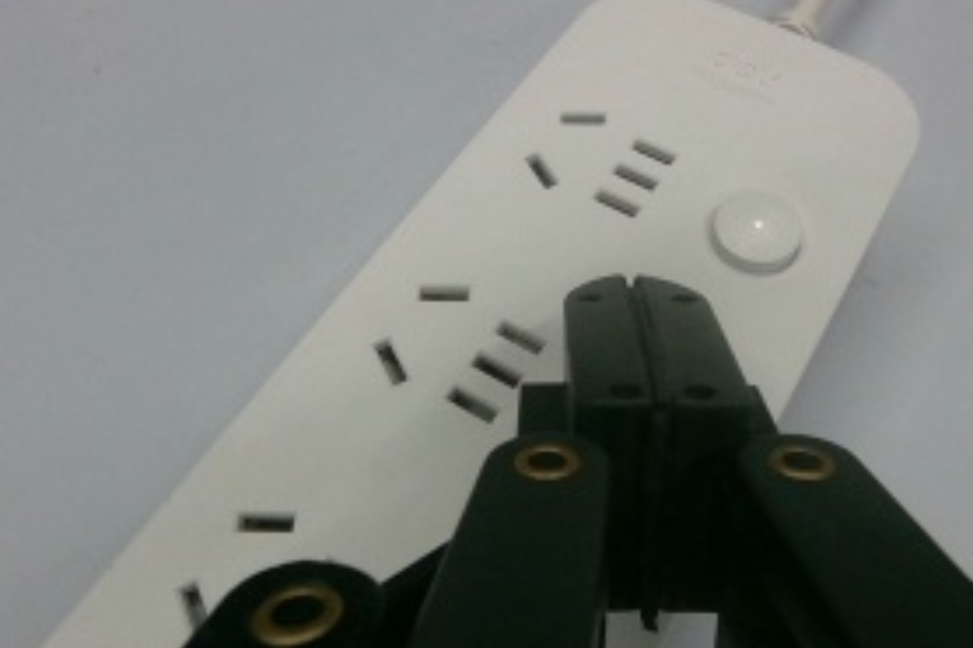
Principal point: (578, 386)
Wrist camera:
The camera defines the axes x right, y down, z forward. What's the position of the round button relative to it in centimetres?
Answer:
(2.9, -2.6, 12.7)
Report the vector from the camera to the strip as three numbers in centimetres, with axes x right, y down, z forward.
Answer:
(-3.4, 1.2, 11.2)
